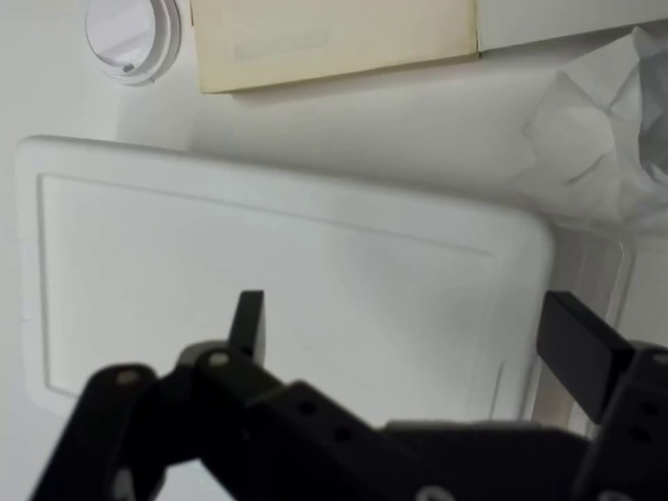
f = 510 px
1. Point to the crumpled white sheet, then give the depth in cm.
<582, 140>, 28.1 cm
2. distance from camera to the lid located at <286, 271> in cm?
27.6 cm
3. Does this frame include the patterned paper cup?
no
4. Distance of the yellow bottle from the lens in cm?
I don't see any yellow bottle in this image.
